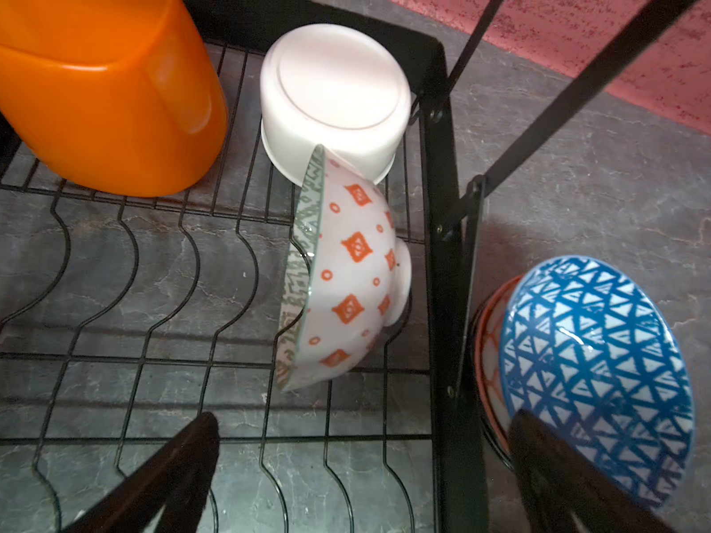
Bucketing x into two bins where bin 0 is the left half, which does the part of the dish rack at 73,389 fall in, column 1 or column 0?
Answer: column 0
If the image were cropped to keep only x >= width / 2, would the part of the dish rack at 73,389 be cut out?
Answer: yes
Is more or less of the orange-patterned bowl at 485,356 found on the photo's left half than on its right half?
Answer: less
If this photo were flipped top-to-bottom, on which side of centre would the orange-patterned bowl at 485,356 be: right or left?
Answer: right
